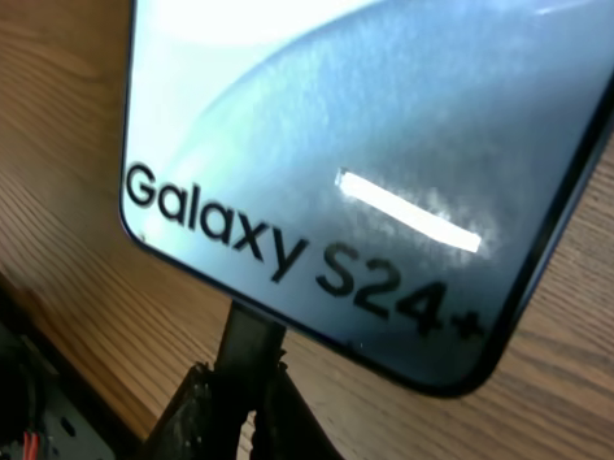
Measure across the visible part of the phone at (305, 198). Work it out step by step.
Physical span ≈ 7.4 cm
Edges: (121, 198), (577, 198)
Apparent span = 577 − 121 = 456 px
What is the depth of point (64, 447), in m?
0.28
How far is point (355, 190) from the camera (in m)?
0.06
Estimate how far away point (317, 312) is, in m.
0.07
